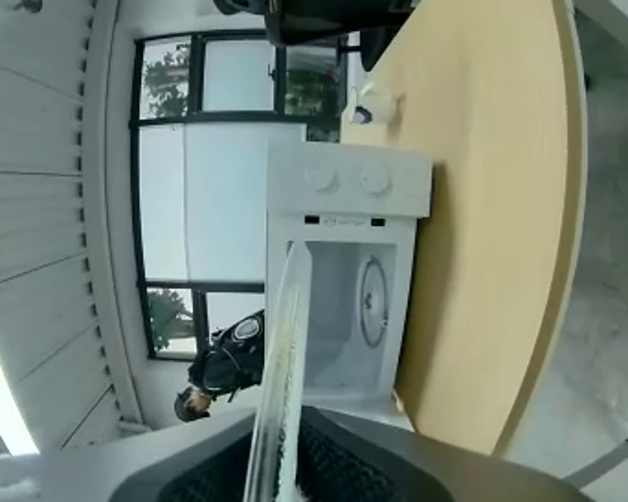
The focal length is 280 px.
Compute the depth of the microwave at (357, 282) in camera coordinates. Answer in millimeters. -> 664
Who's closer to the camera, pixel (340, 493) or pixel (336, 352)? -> pixel (340, 493)
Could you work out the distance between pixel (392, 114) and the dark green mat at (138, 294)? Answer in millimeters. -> dark green mat not found
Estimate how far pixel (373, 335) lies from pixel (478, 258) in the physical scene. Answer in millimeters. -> 315
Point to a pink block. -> no pink block visible
